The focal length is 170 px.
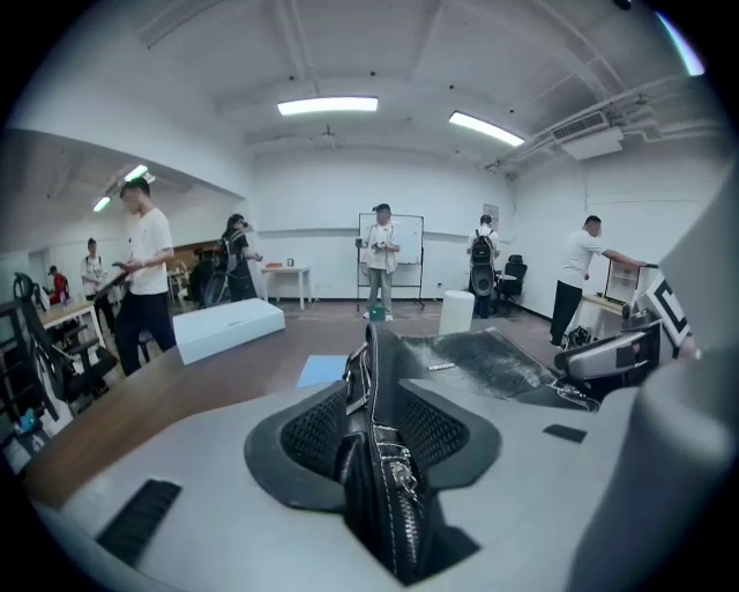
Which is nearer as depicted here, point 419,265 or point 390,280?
point 390,280

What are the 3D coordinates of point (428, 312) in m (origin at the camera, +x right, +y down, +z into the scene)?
(1.076, 0.320, 3.097)

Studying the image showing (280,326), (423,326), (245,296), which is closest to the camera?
(280,326)

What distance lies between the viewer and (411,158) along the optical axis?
2.93m

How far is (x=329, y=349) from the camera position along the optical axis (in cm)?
44.4

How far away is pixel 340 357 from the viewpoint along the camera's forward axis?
40.2 centimetres

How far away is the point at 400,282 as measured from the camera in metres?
3.55

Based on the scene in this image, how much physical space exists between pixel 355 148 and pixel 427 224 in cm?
213.2

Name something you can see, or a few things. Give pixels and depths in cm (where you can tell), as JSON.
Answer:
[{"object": "walls", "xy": [312, 195], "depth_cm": 304.7}, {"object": "whiteboard", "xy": [410, 236], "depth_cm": 318.6}, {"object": "ceiling", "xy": [230, 68]}]

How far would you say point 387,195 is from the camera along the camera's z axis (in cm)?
311.7

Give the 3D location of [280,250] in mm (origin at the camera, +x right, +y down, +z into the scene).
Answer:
(-1865, -931, 3301)

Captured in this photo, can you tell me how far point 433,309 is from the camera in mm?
3284

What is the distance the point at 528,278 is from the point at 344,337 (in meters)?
4.24

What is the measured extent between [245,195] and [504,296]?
5.88 meters

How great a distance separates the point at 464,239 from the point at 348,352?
12.732ft

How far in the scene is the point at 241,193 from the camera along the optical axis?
2.62 m

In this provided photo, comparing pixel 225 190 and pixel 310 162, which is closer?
pixel 225 190

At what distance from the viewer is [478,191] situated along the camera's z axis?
3121mm
